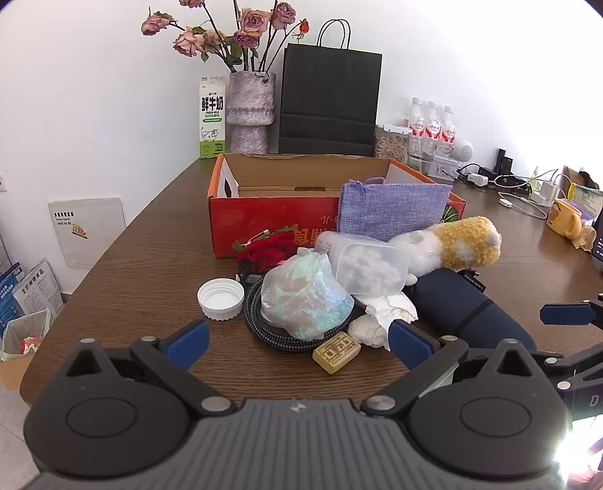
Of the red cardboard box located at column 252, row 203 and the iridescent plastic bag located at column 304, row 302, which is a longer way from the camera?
The red cardboard box.

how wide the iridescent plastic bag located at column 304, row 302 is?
Approx. 5.4cm.

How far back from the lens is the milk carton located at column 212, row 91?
Approx. 63.6cm.

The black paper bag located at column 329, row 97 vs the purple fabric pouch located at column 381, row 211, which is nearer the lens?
The purple fabric pouch.

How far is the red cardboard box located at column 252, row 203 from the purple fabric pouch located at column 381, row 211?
Approx. 13.7cm.

